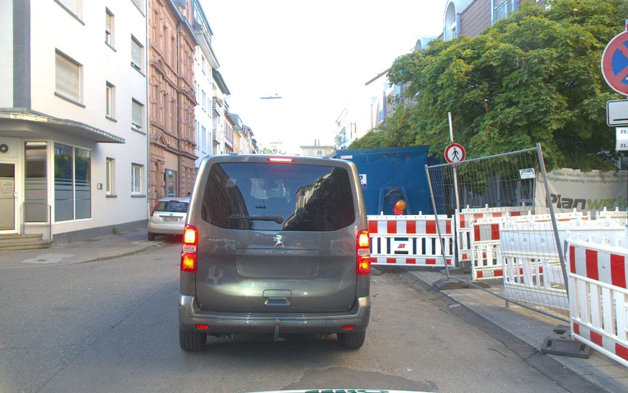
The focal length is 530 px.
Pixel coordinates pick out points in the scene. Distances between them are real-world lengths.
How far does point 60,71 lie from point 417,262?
12.8m

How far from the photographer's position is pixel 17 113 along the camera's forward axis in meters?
14.0

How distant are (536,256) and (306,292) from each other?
3.36 m

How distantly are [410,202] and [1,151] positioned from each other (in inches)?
458

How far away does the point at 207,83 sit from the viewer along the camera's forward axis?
4625cm

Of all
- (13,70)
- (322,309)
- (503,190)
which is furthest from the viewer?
(503,190)

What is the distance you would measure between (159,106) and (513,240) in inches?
968

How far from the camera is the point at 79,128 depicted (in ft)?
51.0

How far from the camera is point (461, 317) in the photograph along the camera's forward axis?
6.96m

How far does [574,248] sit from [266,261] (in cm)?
296

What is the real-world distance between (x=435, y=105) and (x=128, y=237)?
527 inches

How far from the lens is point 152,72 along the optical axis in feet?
87.8

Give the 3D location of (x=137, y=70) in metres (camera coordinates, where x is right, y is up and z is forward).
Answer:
(-8.39, 5.39, 24.42)

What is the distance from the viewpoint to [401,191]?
12.1 metres

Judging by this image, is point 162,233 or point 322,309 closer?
point 322,309

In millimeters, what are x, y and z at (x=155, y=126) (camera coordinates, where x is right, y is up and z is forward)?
(-8341, 3258, 26963)

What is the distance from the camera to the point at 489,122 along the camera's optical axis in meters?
9.90

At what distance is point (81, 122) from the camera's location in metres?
17.8

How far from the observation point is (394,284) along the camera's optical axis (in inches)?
377

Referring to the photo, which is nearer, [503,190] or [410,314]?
[410,314]

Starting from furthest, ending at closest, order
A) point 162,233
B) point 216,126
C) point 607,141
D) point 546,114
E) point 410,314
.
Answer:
point 216,126, point 162,233, point 607,141, point 546,114, point 410,314

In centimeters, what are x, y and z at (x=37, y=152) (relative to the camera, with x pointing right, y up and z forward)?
(-1031, 142, 1933)

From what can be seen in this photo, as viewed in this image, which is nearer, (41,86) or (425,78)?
(425,78)
